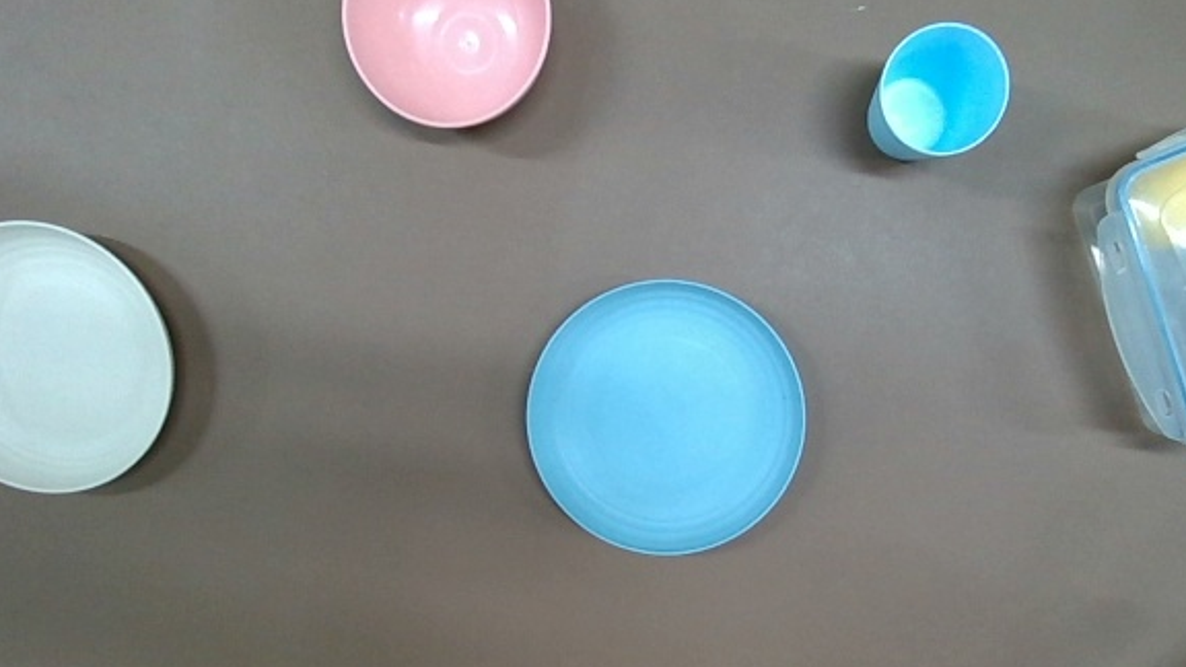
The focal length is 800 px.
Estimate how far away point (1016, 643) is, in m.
0.61
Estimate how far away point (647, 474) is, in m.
0.59
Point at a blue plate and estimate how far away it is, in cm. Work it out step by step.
Pixel: (666, 400)
Edge pixels: (528, 417), (804, 417)
Apparent size = 804 − 528 = 276 px
Actual size ≈ 20.1 cm
Depth = focal length × actual size ÷ apparent size = 800 × 20.1 ÷ 276 = 58.3 cm
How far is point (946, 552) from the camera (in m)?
0.60
